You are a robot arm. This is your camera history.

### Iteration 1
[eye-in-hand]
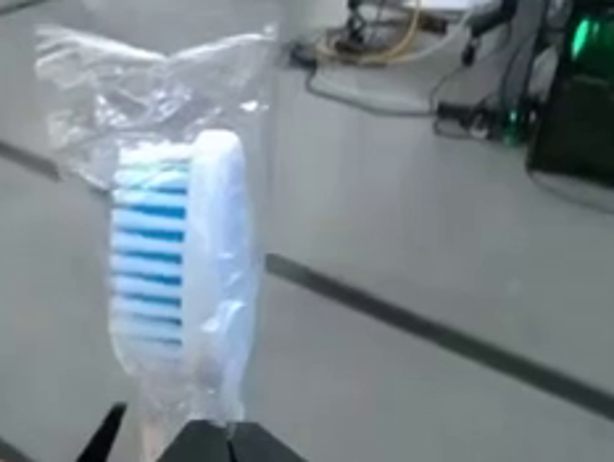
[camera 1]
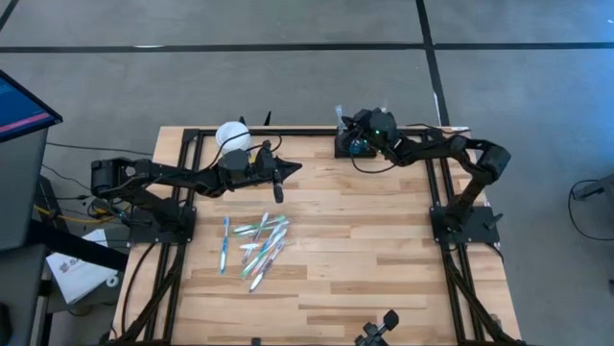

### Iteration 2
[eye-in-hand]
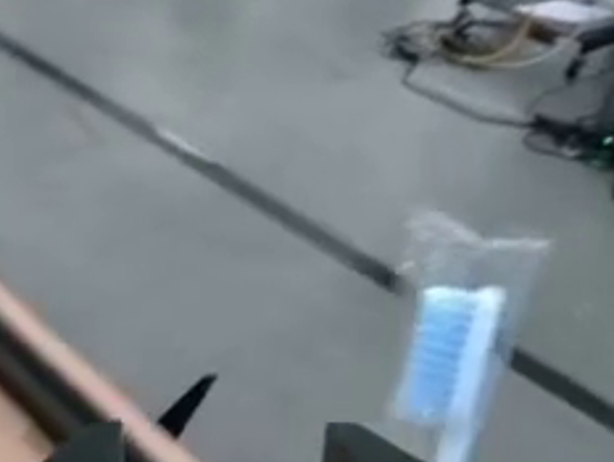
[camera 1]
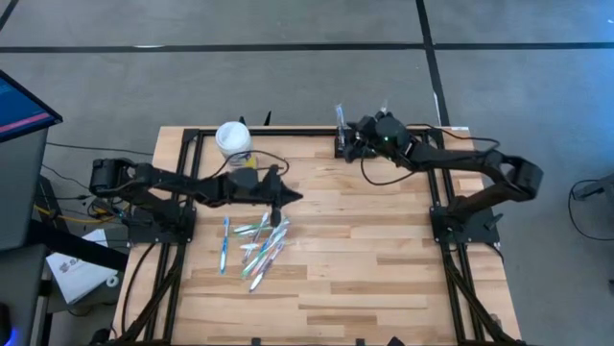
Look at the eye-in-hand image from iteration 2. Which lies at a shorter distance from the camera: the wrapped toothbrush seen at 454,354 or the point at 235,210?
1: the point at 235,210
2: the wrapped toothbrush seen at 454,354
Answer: 2: the wrapped toothbrush seen at 454,354
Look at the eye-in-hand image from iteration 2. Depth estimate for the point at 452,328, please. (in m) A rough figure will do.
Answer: 0.2 m
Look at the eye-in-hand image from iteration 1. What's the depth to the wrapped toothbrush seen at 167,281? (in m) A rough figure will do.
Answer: 0.1 m
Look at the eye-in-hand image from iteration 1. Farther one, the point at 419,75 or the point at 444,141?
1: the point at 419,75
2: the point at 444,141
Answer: 1: the point at 419,75
